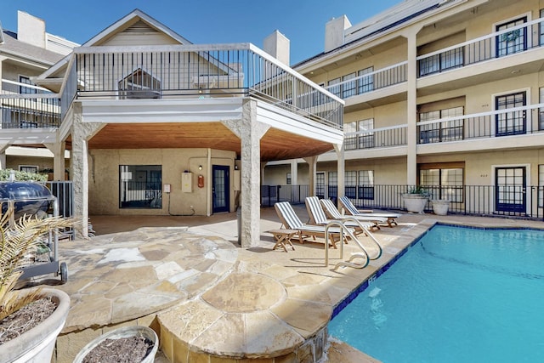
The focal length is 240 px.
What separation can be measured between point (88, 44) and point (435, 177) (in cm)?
1924

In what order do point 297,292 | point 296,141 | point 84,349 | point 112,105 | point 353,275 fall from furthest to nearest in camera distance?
point 296,141 > point 112,105 > point 353,275 > point 297,292 > point 84,349

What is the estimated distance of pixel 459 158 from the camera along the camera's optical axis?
43.9 ft

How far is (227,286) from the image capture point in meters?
3.67

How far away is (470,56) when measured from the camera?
12.7 m

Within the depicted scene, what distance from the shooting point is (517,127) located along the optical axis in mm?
11727

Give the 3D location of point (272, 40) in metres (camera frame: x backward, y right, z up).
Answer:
(-19.91, 0.04, 11.71)

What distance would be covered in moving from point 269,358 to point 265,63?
6373 millimetres

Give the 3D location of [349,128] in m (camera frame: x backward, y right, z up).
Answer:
(-17.59, 5.70, 3.86)

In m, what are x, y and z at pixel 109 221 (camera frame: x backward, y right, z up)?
(-9.16, -6.22, -1.53)

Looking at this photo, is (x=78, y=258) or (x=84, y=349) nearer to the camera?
(x=84, y=349)

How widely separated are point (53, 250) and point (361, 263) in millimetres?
5412

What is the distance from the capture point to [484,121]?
1223 cm

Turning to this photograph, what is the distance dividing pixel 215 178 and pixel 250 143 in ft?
19.7

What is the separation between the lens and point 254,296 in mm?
3344

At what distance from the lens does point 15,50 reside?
47.0 feet

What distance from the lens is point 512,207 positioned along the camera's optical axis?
39.5 feet

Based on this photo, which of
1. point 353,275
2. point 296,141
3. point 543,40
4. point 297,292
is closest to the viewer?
point 297,292

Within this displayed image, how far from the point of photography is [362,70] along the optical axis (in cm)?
1659

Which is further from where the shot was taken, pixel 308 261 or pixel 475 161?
pixel 475 161

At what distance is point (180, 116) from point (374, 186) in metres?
13.9

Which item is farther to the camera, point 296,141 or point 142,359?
point 296,141

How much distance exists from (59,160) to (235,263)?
10.0 m
